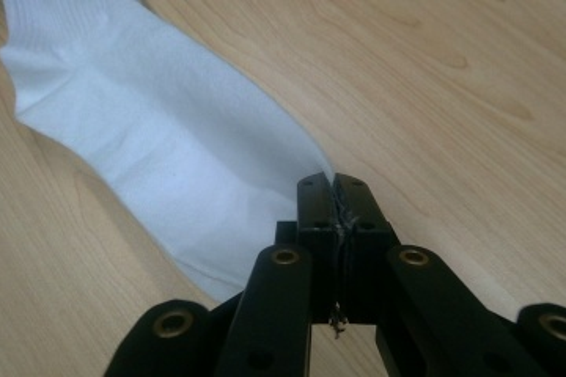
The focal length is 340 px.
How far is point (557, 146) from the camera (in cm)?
20.3
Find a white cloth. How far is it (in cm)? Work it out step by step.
Position in the image: (198, 151)
Edge pixels: (98, 171), (208, 52)
Size in the image = sqrt((208 - 98)^2 + (171 - 52)^2) = 162 px
Physical size: about 9.0 cm
Depth = focal length * physical size / size in the image = 340 * 9.0 / 162 = 18.9 cm
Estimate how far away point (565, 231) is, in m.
0.19
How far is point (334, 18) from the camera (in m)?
0.23
